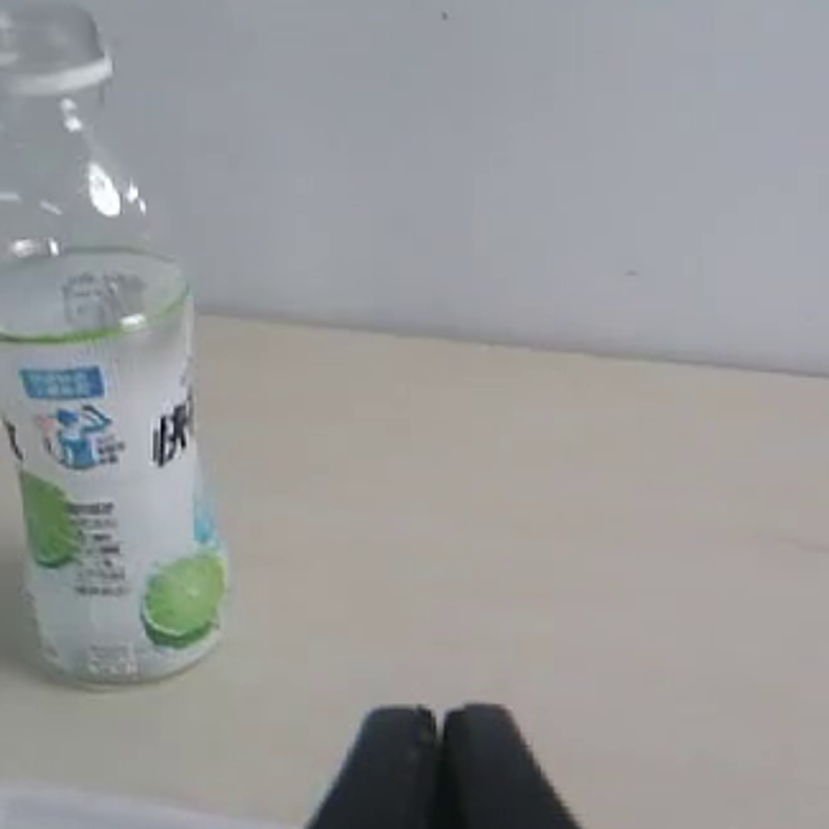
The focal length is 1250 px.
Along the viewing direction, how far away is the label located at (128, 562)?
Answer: It's about 38.6cm away.
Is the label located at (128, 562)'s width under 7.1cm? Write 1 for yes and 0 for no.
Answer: 1
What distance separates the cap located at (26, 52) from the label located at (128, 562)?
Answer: Roughly 15.0cm in a straight line.
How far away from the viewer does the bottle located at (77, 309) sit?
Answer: 35.0cm.
